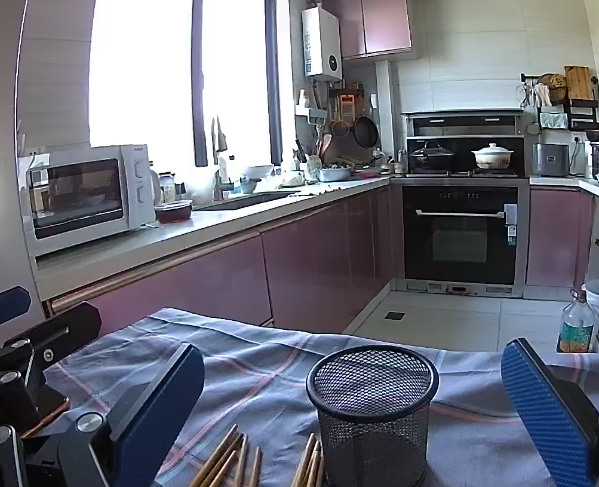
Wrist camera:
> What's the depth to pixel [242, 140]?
7.1 feet
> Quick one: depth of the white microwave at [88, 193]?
2.8 feet
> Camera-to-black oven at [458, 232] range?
7.1 feet
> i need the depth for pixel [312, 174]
7.5 feet
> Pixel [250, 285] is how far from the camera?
3.8 feet
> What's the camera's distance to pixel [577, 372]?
0.9 feet
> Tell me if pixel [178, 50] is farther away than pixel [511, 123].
no
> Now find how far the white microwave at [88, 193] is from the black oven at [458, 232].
6.7 feet
